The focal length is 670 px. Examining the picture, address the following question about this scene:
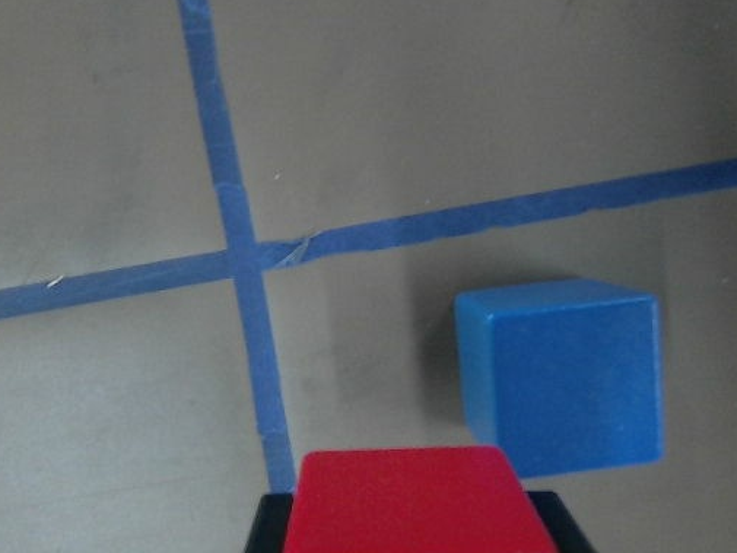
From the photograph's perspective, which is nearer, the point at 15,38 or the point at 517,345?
the point at 517,345

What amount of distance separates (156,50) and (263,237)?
0.071 metres

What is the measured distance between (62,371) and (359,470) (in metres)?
0.136

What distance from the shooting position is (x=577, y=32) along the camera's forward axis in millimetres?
231

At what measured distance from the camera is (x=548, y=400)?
193mm

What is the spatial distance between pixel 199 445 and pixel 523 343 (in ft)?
0.401

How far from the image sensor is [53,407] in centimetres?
23.6

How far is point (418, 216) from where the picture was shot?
0.235 meters

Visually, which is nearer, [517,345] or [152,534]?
[517,345]

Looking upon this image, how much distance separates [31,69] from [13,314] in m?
0.083

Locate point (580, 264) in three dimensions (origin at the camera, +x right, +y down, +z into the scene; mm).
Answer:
(75, -4, 240)

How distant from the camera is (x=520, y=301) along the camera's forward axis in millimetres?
208

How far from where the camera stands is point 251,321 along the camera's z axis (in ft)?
0.775

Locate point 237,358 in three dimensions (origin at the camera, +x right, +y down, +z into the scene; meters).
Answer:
(-0.046, 0.029, 0.237)

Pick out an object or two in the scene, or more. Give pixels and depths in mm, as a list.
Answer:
- blue block (561, 372): 192 mm
- red block (419, 524): 127 mm

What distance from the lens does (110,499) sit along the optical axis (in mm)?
241

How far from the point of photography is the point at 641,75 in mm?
234
